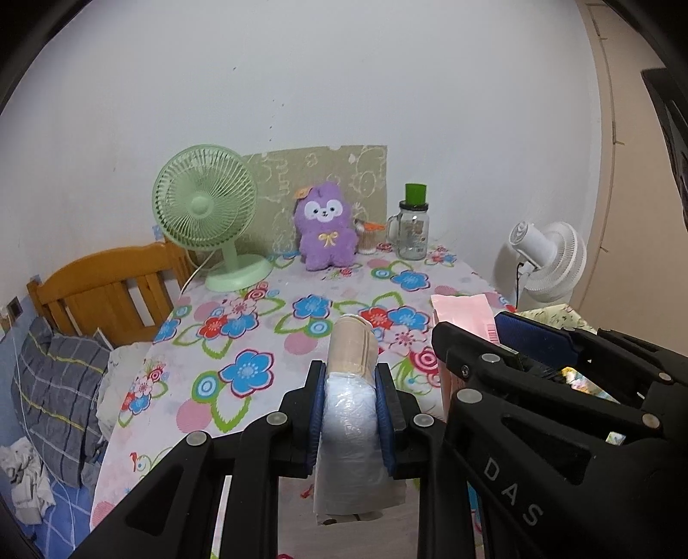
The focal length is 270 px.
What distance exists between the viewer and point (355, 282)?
55.9 centimetres

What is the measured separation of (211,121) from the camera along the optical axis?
1.629 feet

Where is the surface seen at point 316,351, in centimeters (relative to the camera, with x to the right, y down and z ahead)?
(-4.5, 7.6, 39.0)

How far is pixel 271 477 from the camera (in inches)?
2.30

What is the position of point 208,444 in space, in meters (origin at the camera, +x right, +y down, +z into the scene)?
(-0.042, 0.044, 0.064)

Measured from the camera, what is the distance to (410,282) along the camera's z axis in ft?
1.813

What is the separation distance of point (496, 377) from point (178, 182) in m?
0.527

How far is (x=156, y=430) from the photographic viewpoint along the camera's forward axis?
10.04 inches

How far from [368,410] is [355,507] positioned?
41 mm

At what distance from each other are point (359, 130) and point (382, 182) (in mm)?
159

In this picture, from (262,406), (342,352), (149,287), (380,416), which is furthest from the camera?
(149,287)

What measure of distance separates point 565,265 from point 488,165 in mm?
394

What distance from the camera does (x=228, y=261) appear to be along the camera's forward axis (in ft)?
1.911

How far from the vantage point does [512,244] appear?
2.338ft

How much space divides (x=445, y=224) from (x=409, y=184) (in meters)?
0.257

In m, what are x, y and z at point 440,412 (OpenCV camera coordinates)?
(0.113, 0.135, 0.286)

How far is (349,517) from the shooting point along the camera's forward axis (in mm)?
78

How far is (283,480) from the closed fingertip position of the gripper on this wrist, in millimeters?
189

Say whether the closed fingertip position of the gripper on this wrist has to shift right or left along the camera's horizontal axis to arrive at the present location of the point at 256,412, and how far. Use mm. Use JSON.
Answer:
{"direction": "left", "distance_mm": 112}

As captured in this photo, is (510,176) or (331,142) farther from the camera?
(510,176)

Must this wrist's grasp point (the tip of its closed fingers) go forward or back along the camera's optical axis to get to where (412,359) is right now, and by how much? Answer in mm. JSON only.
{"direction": "forward", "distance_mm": 235}

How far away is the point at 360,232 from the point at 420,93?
44.5 centimetres

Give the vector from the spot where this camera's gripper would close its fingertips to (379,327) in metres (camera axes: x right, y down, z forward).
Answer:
(0.054, 0.010, 0.299)

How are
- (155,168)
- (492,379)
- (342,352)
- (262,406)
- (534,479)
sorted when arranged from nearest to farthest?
(534,479) → (492,379) → (342,352) → (262,406) → (155,168)

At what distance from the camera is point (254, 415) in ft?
0.961

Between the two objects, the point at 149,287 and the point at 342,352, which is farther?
the point at 149,287

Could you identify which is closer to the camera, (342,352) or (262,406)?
(342,352)
